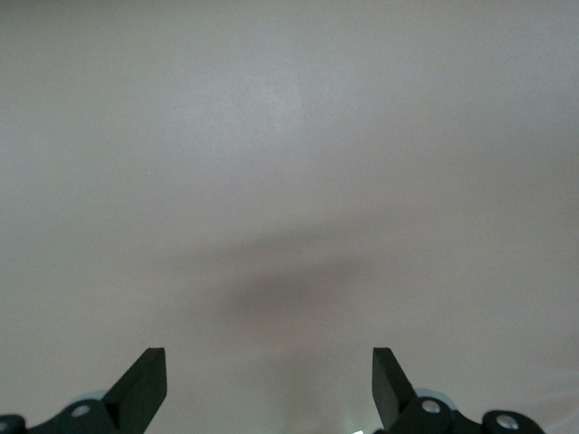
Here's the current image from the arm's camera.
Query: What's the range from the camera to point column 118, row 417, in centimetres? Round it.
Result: Around 11 cm
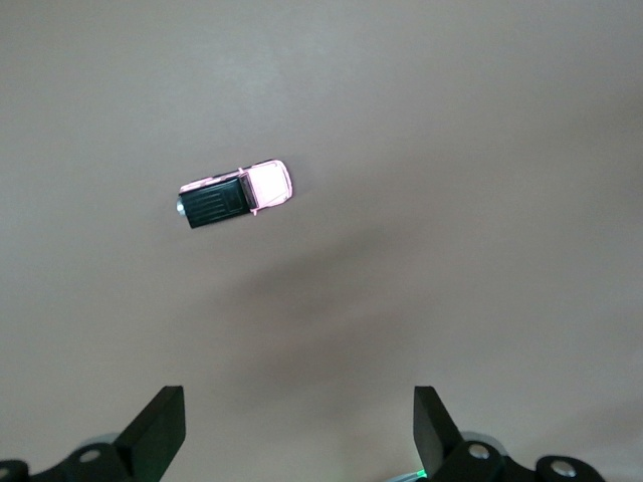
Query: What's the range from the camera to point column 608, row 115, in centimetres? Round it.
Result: Around 49 cm
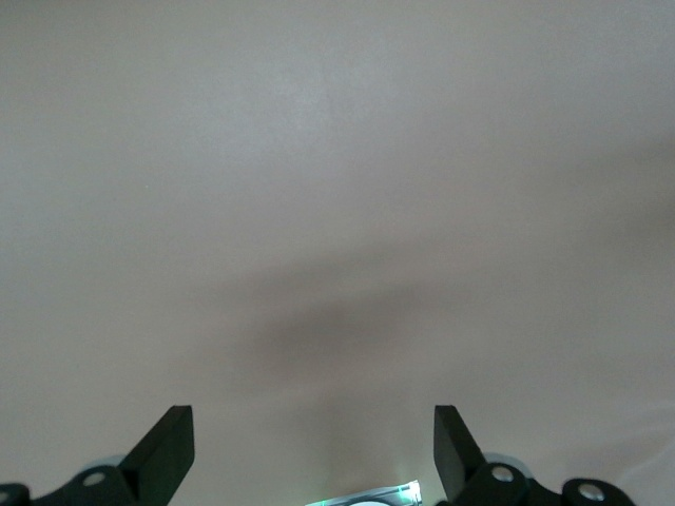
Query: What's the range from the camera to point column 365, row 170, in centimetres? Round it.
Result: Around 57 cm
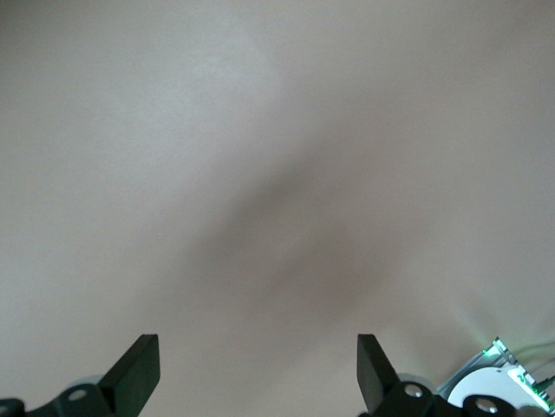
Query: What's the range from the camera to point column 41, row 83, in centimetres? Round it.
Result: Around 40 cm
